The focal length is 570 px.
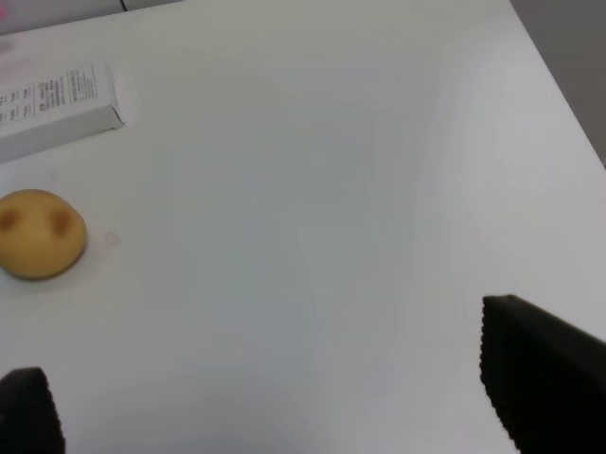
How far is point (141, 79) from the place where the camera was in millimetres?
594

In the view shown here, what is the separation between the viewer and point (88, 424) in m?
0.382

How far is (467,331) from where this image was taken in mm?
397

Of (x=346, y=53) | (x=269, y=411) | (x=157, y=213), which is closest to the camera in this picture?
(x=269, y=411)

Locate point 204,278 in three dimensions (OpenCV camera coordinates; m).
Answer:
(-0.074, 0.037, 0.443)

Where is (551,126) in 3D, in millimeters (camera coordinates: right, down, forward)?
(221, -92, 507)

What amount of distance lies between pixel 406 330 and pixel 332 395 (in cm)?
7.0

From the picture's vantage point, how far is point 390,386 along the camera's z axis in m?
0.378

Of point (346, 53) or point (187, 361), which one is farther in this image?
point (346, 53)

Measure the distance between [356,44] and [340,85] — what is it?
0.065 metres

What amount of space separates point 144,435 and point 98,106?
0.982 feet

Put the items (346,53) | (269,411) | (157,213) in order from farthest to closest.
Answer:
(346,53)
(157,213)
(269,411)

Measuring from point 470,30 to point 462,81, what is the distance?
82 millimetres

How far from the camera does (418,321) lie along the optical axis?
1.328 feet

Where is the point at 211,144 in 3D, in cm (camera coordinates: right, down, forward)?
(-8.3, -8.1, 53.2)

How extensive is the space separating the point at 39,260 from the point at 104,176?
116mm

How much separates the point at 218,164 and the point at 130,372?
20.1 centimetres

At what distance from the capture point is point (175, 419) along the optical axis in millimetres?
378

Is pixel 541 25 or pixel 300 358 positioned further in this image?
pixel 541 25

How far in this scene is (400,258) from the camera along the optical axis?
43.7 centimetres

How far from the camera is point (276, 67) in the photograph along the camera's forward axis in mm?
589

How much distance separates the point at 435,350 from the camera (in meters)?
0.390
